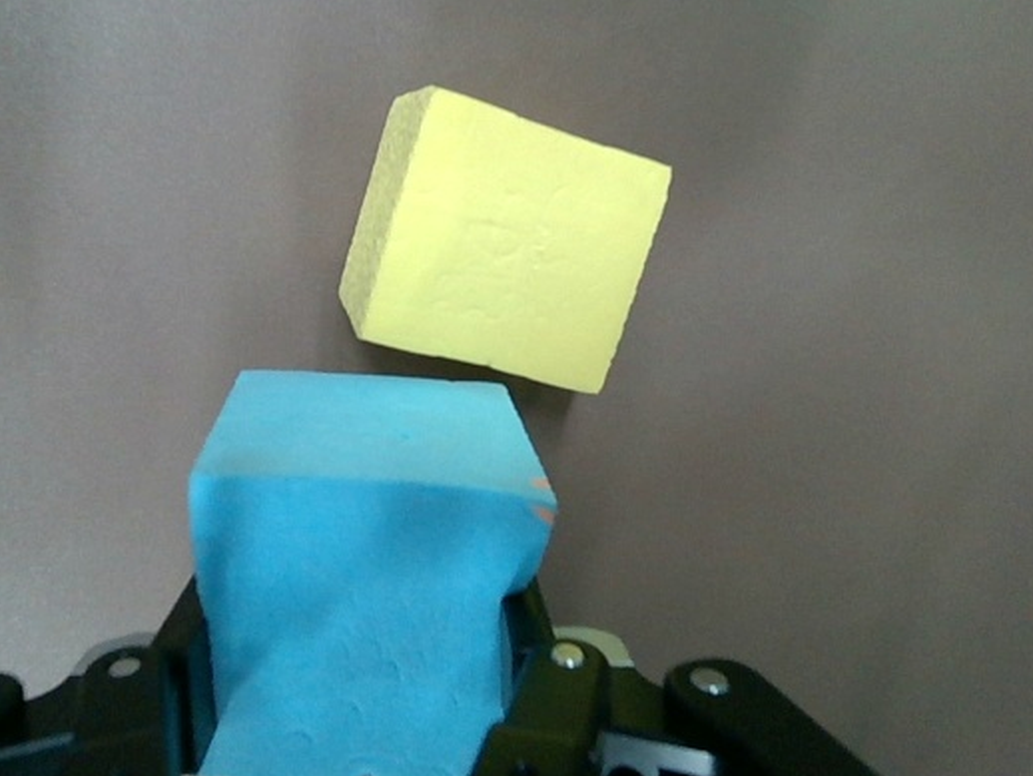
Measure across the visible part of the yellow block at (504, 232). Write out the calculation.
Physical size ≈ 5.7 cm
Edge pixels: (467, 363), (536, 125)
Apparent size = sqrt((536 - 467)^2 + (363 - 125)^2) = 248 px
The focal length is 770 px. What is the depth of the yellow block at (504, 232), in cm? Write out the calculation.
Depth = focal length * physical size / apparent size = 770 * 5.7 / 248 = 17.7 cm
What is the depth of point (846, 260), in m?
0.26
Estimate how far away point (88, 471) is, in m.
0.24
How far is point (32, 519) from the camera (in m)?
0.24
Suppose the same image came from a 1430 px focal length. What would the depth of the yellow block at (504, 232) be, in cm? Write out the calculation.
Depth = focal length * physical size / apparent size = 1430 * 5.7 / 248 = 32.9 cm
